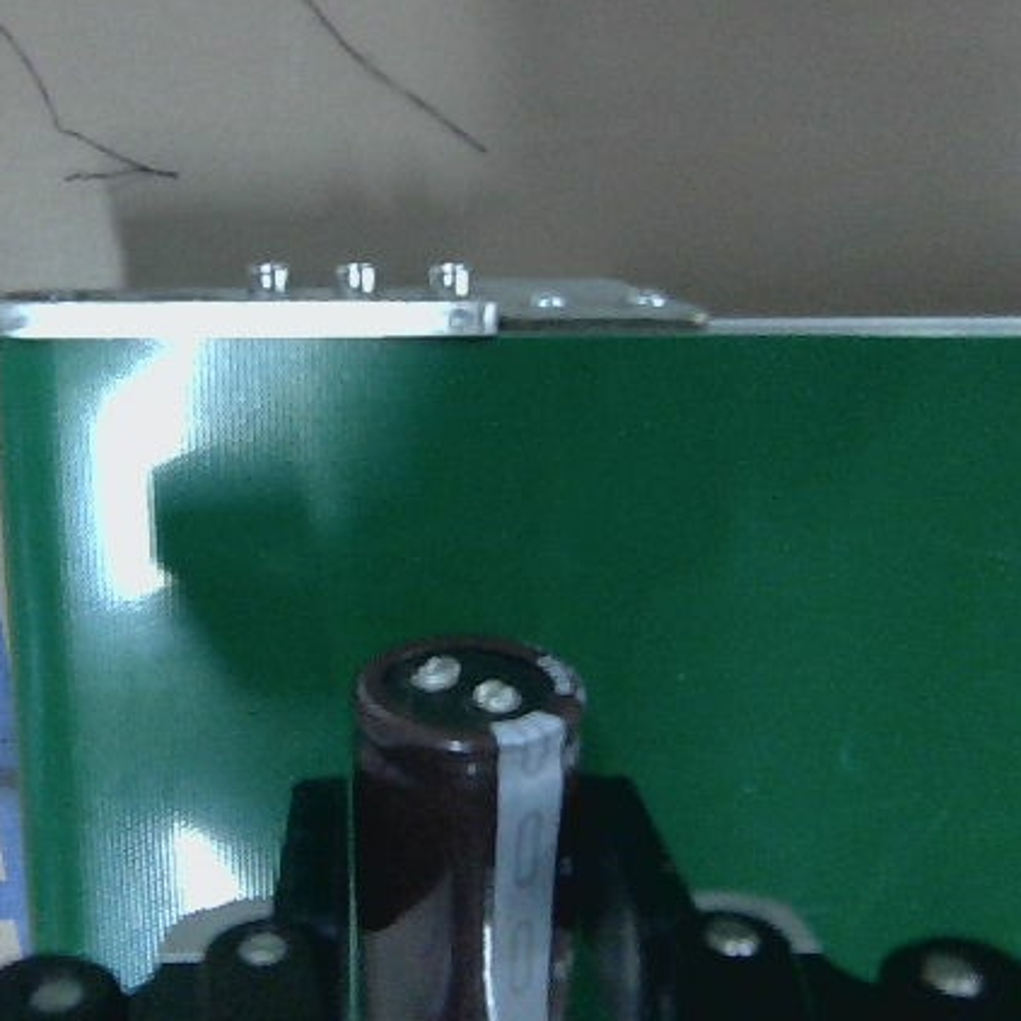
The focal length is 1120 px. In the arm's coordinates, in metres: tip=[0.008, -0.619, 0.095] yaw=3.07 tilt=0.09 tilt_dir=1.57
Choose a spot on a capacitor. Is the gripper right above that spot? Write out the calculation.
Capacitor: pixel (469, 829)
Spot straight below the gripper: (459, 846)
Offset right in the picture ≈ -0.001 m
Offset up in the picture ≈ 0.016 m
Picture right, in the arm's axes = (cos(yaw), sin(yaw)) = (cos(3.07), sin(3.07)) = (-0.997, 0.072)
Picture up, in the arm's axes = (-sin(yaw), cos(yaw)) = (-0.072, -0.997)
Move = offset right × picture right + offset up × picture up = -0.001 × (-0.997, 0.072) + 0.016 × (-0.072, -0.997) = (0.000, -0.016) m
Goal = tip + move = (0.008, -0.619) + (0.000, -0.016) = (0.008, -0.635) m
Distance to move = √(0.000² + (-0.016)²) = 0.016 m
Lined up (within 0.02 m)? 0.016 < 0.02, so yes
